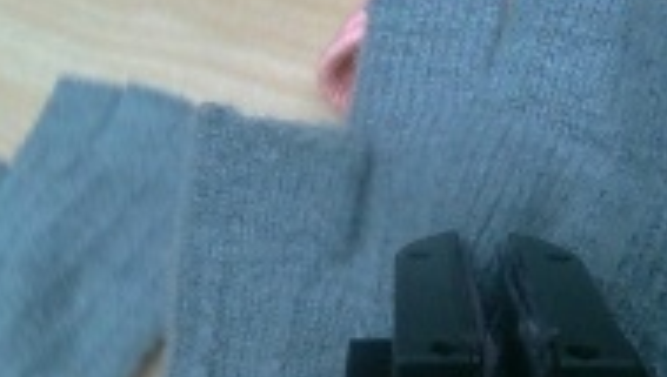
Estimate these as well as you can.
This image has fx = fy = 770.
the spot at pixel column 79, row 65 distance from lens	0.275 m
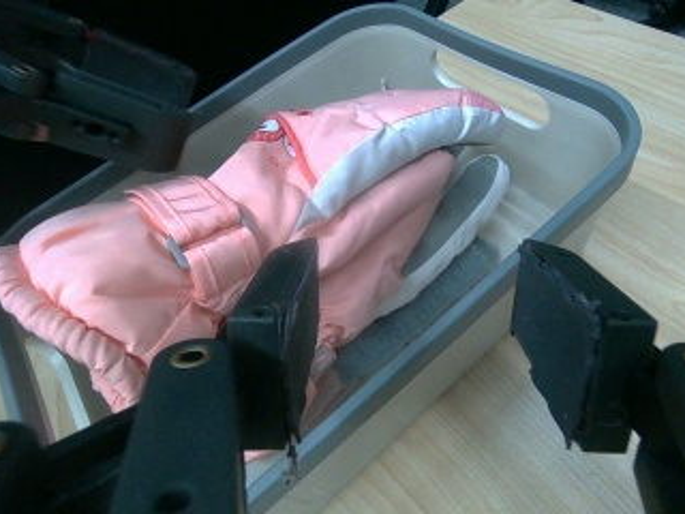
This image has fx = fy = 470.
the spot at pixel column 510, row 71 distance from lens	0.224 m
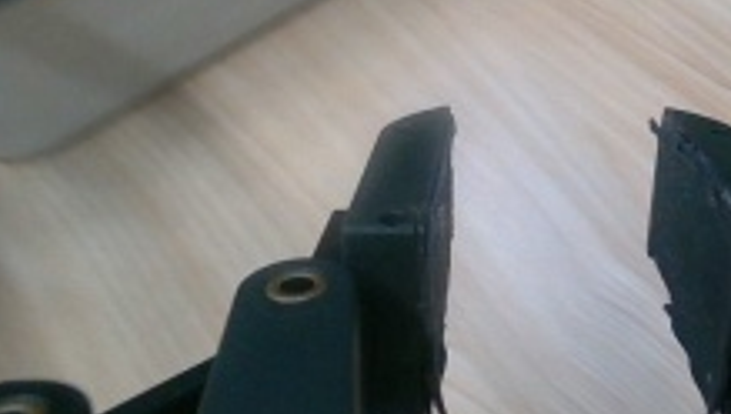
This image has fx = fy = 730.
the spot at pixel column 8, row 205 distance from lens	0.296 m
